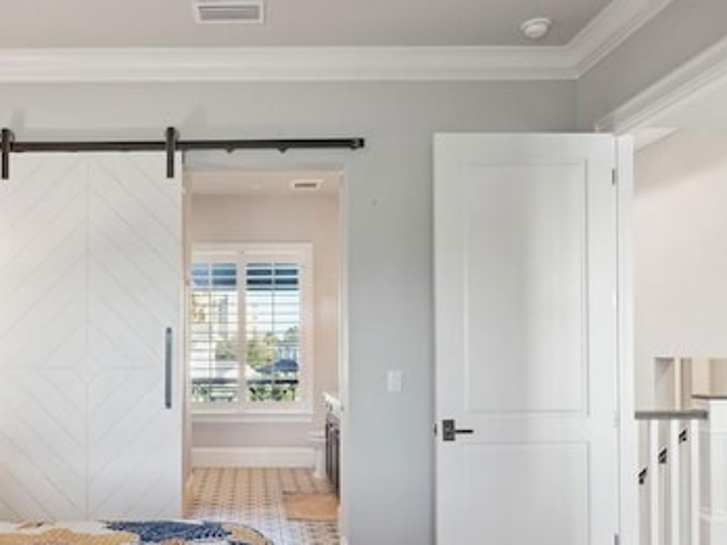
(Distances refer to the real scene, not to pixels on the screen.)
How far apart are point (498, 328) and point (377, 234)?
799 mm

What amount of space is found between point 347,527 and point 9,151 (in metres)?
2.70

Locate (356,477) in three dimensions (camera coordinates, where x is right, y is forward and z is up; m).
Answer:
(-0.04, 3.54, -1.10)

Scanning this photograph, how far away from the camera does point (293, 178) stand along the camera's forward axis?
639cm

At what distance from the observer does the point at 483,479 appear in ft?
10.9

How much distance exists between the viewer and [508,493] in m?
3.35

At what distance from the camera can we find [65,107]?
346 centimetres

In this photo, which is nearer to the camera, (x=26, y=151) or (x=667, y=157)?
(x=26, y=151)

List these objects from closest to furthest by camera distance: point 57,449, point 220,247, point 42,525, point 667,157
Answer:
1. point 42,525
2. point 57,449
3. point 667,157
4. point 220,247

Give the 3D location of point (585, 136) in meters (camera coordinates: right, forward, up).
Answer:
(1.04, 3.56, 0.64)

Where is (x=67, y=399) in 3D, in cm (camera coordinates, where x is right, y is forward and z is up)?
(-157, 330, -67)

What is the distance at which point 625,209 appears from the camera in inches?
141

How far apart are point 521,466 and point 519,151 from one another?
1.54 m

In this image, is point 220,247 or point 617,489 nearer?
point 617,489

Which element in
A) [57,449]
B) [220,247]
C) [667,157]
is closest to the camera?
[57,449]

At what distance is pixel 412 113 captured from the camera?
3772 mm

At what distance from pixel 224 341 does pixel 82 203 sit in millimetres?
3741

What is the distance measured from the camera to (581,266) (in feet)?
11.5

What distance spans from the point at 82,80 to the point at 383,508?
280 cm

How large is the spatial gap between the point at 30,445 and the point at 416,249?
2.32 metres

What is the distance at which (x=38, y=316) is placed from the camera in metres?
3.32

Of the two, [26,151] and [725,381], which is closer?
[26,151]

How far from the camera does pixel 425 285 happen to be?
370 centimetres
